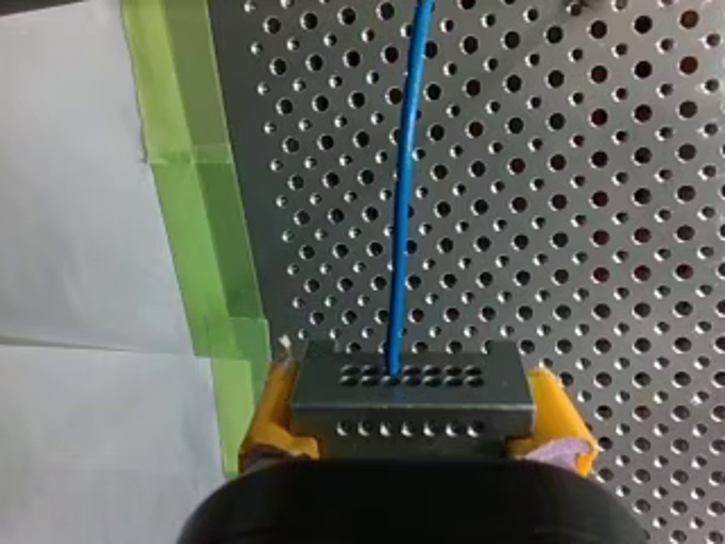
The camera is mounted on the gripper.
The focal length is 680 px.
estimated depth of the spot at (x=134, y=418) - 46.5 cm
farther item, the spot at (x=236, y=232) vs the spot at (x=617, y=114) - the spot at (x=236, y=232)
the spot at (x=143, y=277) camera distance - 42.6 cm
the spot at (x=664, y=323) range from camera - 35.5 cm
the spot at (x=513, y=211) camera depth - 35.4 cm
